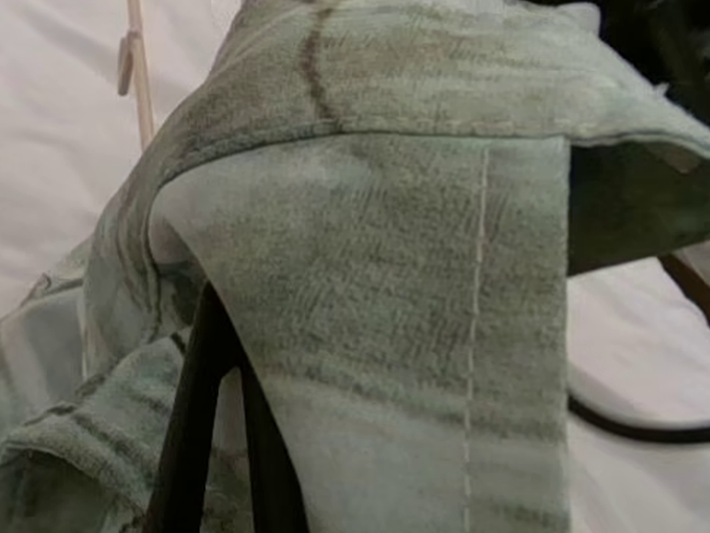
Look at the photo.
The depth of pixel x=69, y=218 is 526mm.
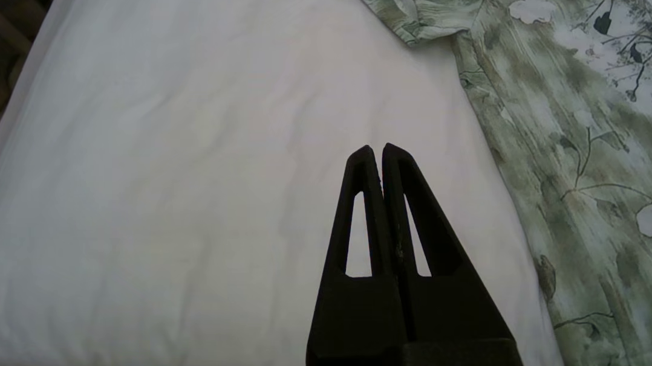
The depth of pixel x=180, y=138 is 351mm.
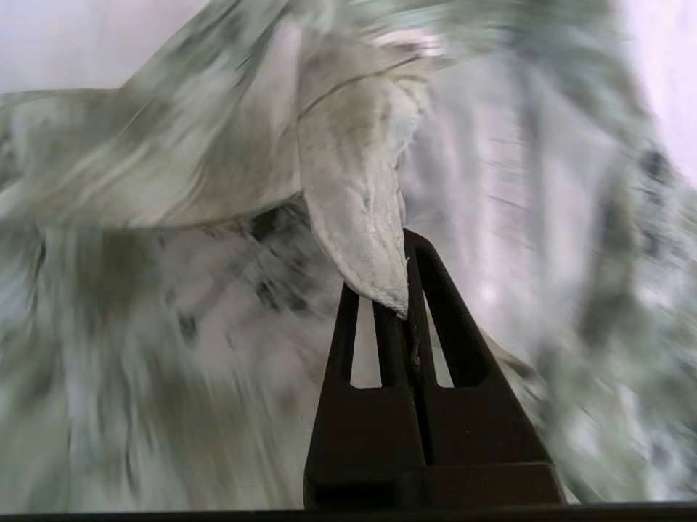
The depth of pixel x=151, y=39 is 186mm.
